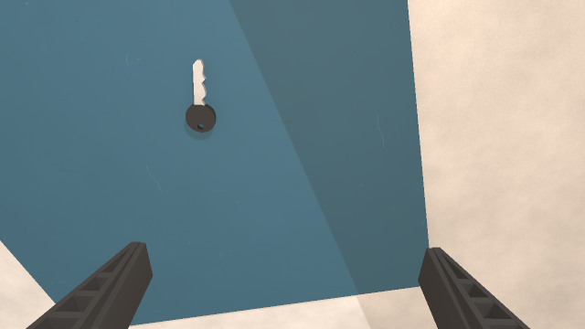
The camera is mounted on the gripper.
The range from the camera to the key near (199, 107) is 208 mm.
As far as I can tell, the point at (181, 219) is 256 mm from the camera.
The estimated depth of the point at (157, 318) from the camera is 315 mm.
The actual distance between the point at (204, 305) and the key near (199, 107) is close to 186 mm.
The camera depth at the point at (364, 36) is 187 mm.
